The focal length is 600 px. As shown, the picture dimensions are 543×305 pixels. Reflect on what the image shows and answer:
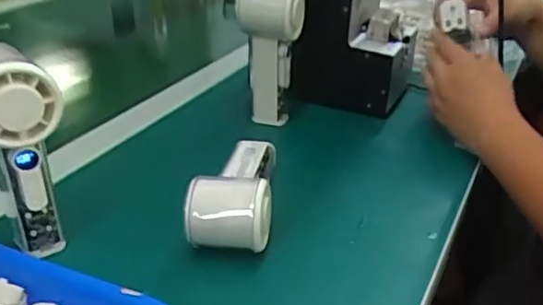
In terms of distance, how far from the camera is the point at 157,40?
1.480m

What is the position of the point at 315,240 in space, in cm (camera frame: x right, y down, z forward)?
(3.7, 7.4, 49.3)

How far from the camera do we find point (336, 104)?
71.4cm

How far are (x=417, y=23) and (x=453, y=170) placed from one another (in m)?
0.493

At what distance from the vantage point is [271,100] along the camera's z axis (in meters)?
0.686

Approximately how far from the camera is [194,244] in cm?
47.2

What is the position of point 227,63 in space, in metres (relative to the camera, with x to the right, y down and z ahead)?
(-0.054, -0.113, 0.799)

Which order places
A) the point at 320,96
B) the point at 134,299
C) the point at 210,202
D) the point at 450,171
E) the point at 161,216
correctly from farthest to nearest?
the point at 320,96
the point at 450,171
the point at 161,216
the point at 210,202
the point at 134,299

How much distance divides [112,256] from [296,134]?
250 millimetres

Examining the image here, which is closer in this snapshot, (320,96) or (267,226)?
(267,226)

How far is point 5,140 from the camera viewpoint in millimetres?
422

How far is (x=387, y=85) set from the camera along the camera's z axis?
2.282ft

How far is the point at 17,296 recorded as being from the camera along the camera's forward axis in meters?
0.420

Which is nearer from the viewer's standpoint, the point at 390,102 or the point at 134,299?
the point at 134,299

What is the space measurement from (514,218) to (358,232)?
261 mm

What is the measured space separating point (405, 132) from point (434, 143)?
0.036 m

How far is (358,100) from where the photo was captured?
2.317 feet

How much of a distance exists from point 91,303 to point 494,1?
0.604 metres

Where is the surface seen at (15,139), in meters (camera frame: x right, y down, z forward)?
(-0.166, -0.007, 0.424)

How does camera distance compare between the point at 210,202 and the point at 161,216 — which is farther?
the point at 161,216

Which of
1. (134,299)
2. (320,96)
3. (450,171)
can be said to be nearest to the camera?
(134,299)

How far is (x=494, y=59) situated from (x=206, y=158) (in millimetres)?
366

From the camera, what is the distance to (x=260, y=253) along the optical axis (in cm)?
47.5
